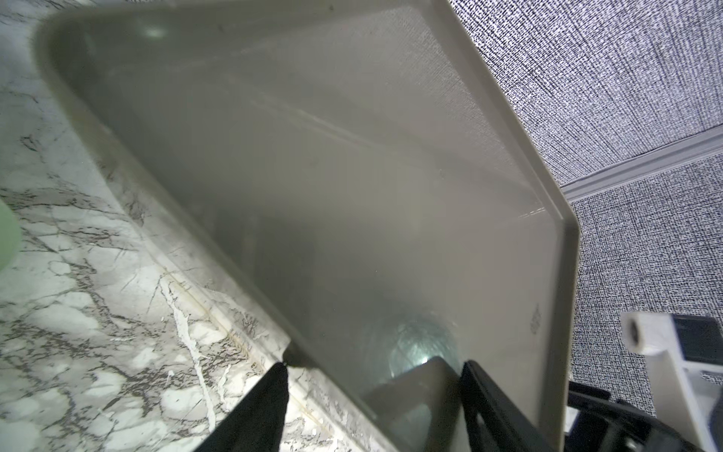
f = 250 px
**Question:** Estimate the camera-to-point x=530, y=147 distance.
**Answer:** It's 6.8 inches away.

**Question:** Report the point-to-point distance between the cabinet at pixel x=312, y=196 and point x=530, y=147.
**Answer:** Around 6.5 inches, point to point.

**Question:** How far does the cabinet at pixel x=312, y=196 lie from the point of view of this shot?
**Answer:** The cabinet at pixel x=312, y=196 sits about 3.2 inches away.

